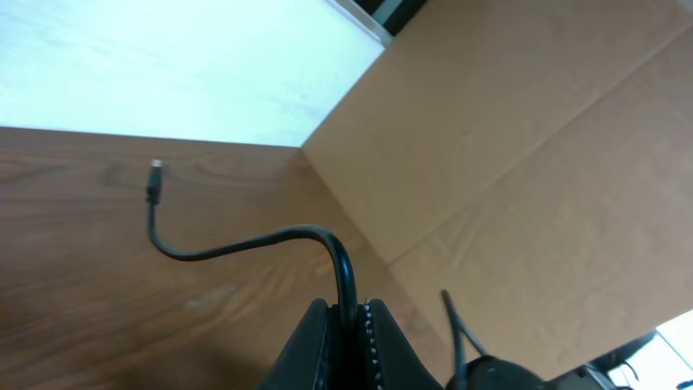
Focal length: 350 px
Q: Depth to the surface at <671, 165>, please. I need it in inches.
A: Depth: 24.8 inches.
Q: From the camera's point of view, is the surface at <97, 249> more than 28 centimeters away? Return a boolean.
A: true
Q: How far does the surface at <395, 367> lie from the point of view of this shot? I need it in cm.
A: Roughly 6.2 centimeters.
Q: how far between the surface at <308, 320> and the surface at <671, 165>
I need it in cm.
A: Best guess: 81.3 centimeters.
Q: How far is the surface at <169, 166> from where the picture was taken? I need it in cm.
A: It's 59.7 centimeters away.
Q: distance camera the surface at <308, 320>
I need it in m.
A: It's about 0.081 meters away.
